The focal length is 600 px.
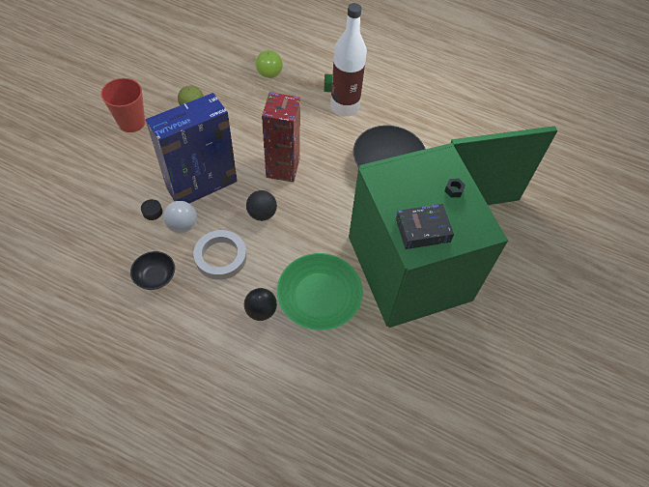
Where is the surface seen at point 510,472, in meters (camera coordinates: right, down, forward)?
(0.347, 0.428, 1.106)

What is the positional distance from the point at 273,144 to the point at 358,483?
716 millimetres

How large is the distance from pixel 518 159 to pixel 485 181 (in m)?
0.086

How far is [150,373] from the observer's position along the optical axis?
1179 millimetres

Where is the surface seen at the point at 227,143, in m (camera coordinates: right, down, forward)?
(-0.208, -0.215, 1.299)

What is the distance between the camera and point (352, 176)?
4.752ft

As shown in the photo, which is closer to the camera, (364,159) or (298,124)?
(298,124)

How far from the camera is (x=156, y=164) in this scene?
4.726 ft

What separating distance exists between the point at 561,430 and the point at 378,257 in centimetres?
49.1

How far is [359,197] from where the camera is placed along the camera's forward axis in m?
1.188

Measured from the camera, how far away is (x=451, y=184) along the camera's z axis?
112.0 cm

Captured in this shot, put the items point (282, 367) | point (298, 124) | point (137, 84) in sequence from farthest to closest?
1. point (137, 84)
2. point (298, 124)
3. point (282, 367)

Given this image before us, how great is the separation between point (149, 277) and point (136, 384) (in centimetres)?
22.8

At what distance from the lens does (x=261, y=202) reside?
131.7cm

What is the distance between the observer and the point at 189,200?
1.378 meters

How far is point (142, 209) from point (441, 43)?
0.960 metres

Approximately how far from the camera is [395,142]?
148.7 cm

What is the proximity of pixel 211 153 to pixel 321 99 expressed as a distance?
0.410m

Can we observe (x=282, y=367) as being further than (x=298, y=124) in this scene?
No

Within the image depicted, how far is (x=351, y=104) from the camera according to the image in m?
1.513

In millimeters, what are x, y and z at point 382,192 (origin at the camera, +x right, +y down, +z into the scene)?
(109, -95, 1115)

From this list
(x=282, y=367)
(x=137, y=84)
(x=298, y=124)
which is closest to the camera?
(x=282, y=367)
